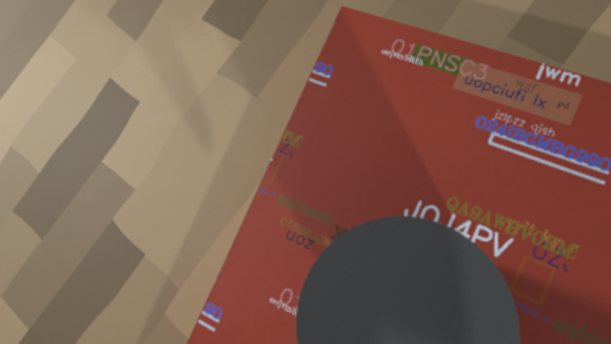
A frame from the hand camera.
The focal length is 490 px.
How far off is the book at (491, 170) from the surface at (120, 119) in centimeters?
approx 19.6 cm
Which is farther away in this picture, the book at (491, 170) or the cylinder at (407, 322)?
It would be the book.
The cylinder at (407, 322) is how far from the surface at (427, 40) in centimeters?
I'd say 13.1 cm.
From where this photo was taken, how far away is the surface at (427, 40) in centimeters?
Close to 19.3 cm.
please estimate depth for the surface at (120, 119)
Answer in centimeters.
Roughly 27.2 cm.
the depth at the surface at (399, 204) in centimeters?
Around 18.4 cm.
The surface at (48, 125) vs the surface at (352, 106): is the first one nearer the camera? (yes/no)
No.
